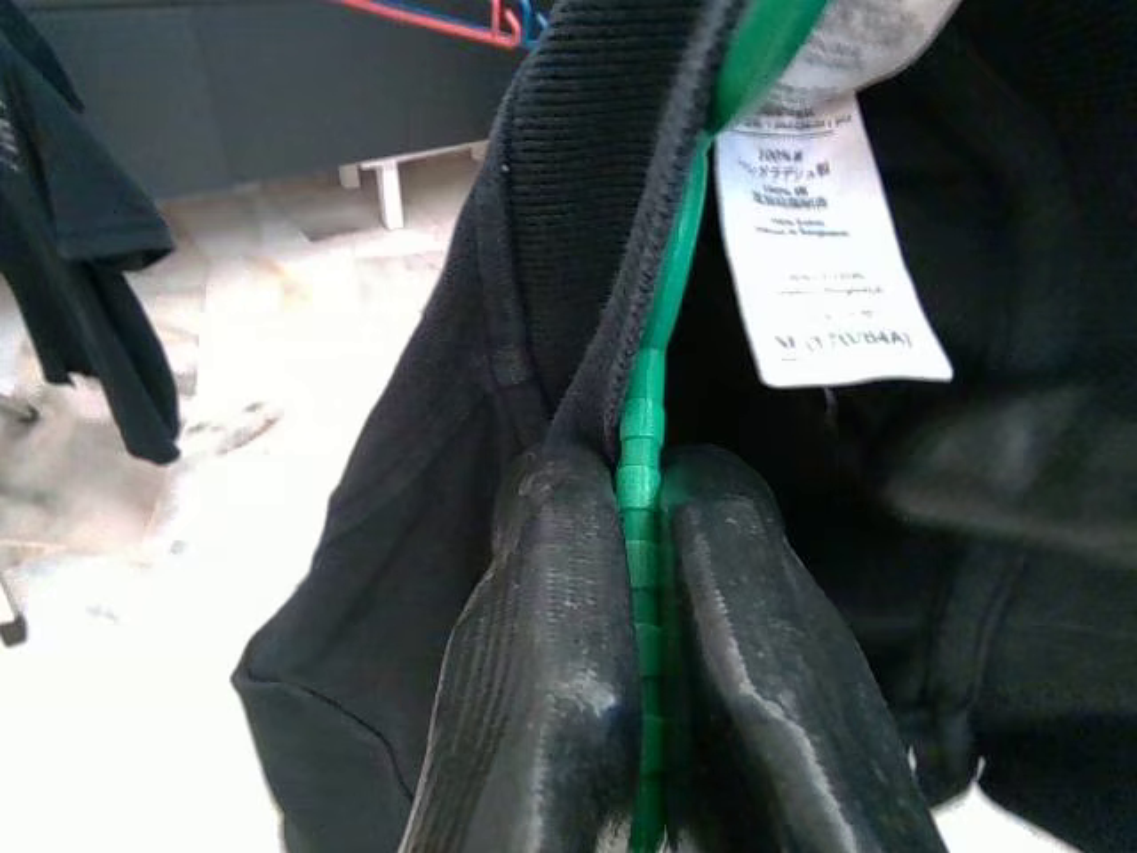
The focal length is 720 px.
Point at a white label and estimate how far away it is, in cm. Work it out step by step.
Location: (826, 294)
Edge pixels: (764, 114), (859, 380)
Size in pixels = sqrt((859 - 764)**2 + (380 - 114)**2) = 282 px
True size ~ 4.8 cm
Distance from the camera = focal length * true size / size in pixels = 720 * 4.8 / 282 = 12.3 cm
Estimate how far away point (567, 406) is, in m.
0.094
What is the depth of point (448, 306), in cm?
11.7
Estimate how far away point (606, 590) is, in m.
0.062
